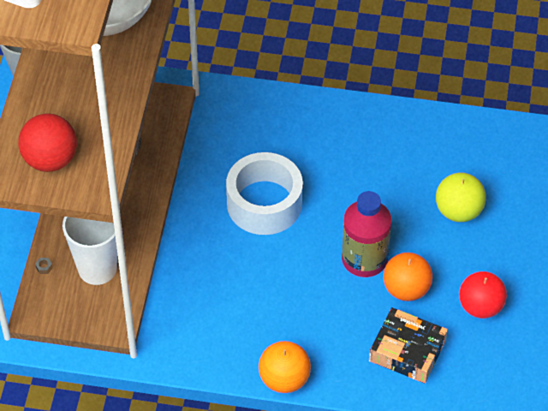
How far does the ball seen at [47, 142] lie from the point of view of this shot?
(a) 202 cm
(b) 339 cm
(c) 120 cm

(a) 202 cm

Find the distance between the point at [409, 376] and the camera.
(a) 65 cm
(b) 424 cm
(c) 121 cm
(d) 227 cm

(d) 227 cm

What distance is the nut seen at [44, 262] from the camera at?
(a) 235 cm
(b) 116 cm
(c) 57 cm
(d) 28 cm

(a) 235 cm

What's the distance from my viewpoint to the point at [235, 175]?
(a) 239 cm
(b) 125 cm

(a) 239 cm

Camera distance of the bottle seen at [366, 235]?
(a) 107 cm
(b) 228 cm
(c) 157 cm
(d) 333 cm

(b) 228 cm

What is the direct line distance between the ball seen at [47, 142] and the point at [358, 59]?
(a) 177 cm
(b) 768 cm
(c) 368 cm
(d) 1600 cm

(a) 177 cm

Please compare the point at [336, 158] and the point at [452, 44] and say which is nearer to the camera.
(a) the point at [336, 158]
(b) the point at [452, 44]

(a) the point at [336, 158]

What's the depth to the point at [18, 282]?
(a) 235 cm
(b) 485 cm

(a) 235 cm

